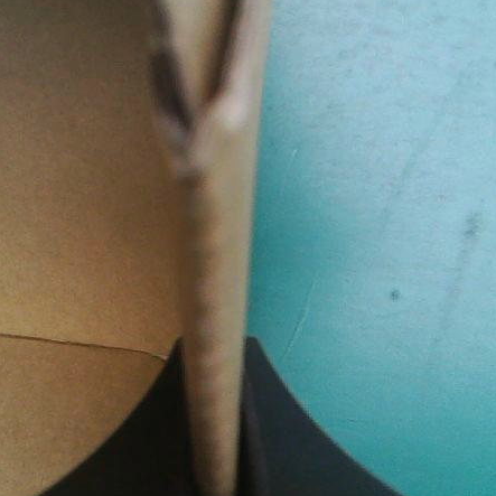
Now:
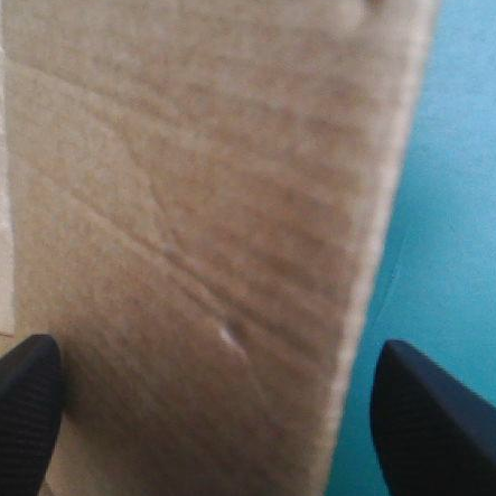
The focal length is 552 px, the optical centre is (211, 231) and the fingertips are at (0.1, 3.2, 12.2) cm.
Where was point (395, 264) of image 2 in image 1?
[304, 306]
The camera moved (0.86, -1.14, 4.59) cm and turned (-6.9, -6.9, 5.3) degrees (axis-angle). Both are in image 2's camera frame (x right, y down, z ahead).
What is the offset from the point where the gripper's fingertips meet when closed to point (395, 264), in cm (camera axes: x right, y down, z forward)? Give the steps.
Match in image 1: (304, 306)
Lens distortion: small
With the camera's turn undone = (304, 306) rotated by (6.9, 6.9, -5.3) degrees = (377, 228)
Shift in y = 228 - 264 = -36 px
Pixels from centre = 228 - 231 = -3 px
Depth = (focal length * move down - pixels from centre * move ahead) / shift = (552 * (-1.14) - (-3) * 4.59) / (-36) = (-629.28 - (-13.77)) / (-36) = -615.51 / (-36) = 17.1 cm
Right of the camera = (x - centre x) * depth / focal length = (395 - 211) * 17.1 / 552 = 5.7 cm
Down from the camera = (y - centre y) * depth / focal length = (264 - 231) * 17.1 / 552 = 1.0 cm
From the fingertips = (right, down, depth) - fingertips = (5.7, 1.0, 17.1) - (0.1, 3.2, 12.2) = (5.6, -2.2, 4.9) cm
Would the fingertips close on that exact spot? no
